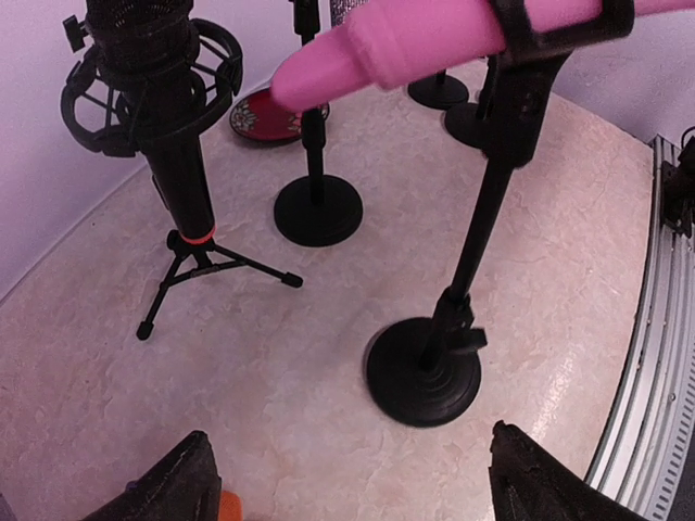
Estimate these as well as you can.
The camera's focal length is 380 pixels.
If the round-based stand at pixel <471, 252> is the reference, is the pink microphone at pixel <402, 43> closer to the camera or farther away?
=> Closer
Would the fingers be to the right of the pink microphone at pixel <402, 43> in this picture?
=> Nope
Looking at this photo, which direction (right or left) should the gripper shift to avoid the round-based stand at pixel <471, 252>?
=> Left
